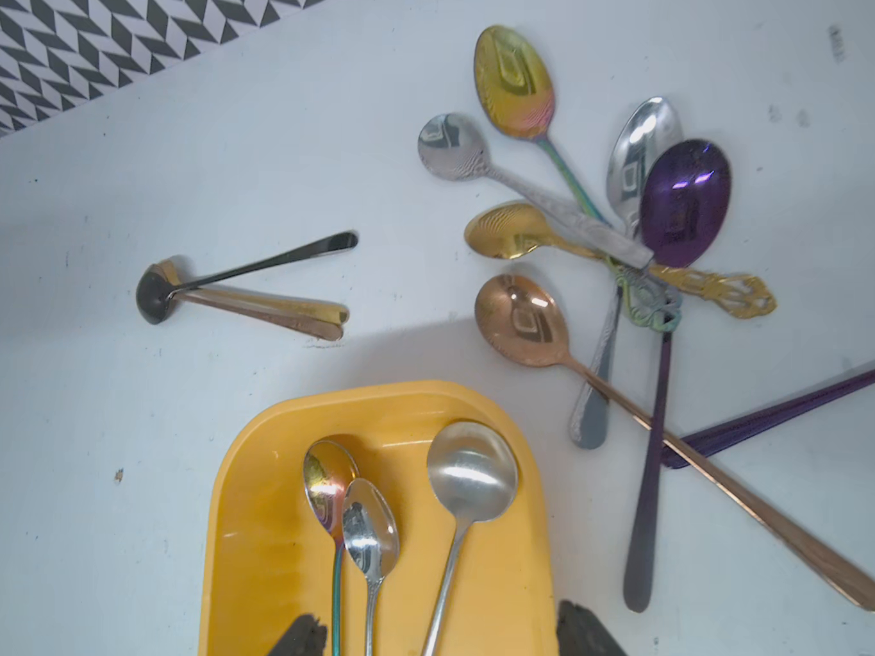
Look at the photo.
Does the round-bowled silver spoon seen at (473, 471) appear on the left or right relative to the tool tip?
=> Right
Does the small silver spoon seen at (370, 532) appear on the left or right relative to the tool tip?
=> Left
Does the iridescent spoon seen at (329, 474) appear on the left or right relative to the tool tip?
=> Left
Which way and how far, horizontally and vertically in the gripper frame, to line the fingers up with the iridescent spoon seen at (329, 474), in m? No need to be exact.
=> Left by 0.05 m / down by 0.06 m
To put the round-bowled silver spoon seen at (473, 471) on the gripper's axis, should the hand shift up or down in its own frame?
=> Down
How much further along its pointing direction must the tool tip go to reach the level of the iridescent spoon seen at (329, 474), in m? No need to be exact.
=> 0.12 m
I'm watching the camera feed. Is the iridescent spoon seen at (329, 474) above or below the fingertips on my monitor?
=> Above
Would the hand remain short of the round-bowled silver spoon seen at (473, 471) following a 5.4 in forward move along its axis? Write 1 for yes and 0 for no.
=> 0
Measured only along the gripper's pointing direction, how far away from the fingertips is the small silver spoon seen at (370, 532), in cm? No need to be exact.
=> 11 cm
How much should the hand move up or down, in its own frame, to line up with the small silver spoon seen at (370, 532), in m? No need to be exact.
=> Down by 0.08 m
